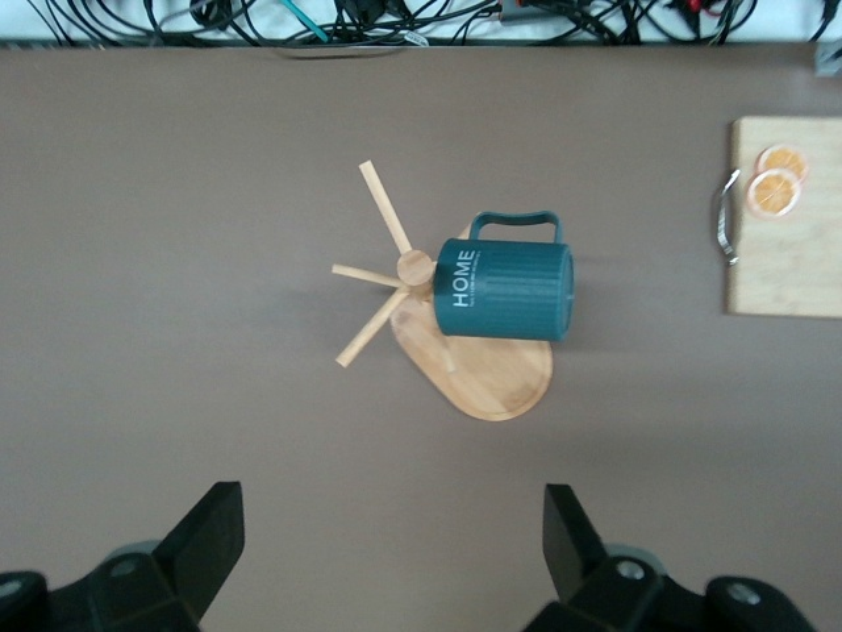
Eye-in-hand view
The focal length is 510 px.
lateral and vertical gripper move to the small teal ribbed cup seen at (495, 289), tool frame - 6.2 cm to the right; 6.7 cm up.
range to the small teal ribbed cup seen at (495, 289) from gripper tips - 24.0 cm.
